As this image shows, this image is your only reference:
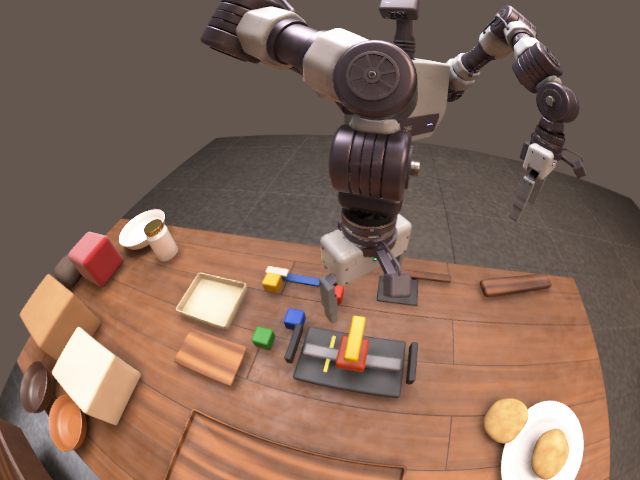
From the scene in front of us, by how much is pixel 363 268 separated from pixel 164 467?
63.5 centimetres

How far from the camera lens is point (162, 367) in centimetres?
54.1

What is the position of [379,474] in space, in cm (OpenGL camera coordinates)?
(11.8, -46.4, -35.0)

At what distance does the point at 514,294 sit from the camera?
628mm

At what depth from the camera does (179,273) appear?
790 millimetres

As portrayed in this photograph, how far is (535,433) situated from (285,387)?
2.054 ft

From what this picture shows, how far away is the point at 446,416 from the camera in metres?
0.425

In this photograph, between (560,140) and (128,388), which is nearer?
(560,140)

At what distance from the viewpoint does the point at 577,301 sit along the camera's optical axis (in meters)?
0.554

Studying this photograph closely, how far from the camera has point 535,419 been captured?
344mm

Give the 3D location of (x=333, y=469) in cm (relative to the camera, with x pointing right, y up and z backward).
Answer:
(2.7, -45.6, -36.7)

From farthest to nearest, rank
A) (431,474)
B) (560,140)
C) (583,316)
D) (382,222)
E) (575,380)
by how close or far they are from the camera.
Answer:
1. (583,316)
2. (575,380)
3. (431,474)
4. (560,140)
5. (382,222)

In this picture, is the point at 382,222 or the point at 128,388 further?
the point at 128,388

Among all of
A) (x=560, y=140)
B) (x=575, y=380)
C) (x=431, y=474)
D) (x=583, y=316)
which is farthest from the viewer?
(x=583, y=316)

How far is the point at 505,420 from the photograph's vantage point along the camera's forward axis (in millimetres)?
348

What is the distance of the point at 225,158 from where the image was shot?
11.119 ft

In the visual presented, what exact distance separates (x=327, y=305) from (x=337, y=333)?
27.8 centimetres

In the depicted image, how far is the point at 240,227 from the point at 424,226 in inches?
62.62

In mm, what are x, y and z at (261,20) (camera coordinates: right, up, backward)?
(-65, 244, -208)

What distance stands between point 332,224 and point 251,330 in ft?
5.184

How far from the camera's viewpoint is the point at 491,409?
0.392 metres

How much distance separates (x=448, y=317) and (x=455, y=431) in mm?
304

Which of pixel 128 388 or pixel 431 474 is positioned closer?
pixel 431 474
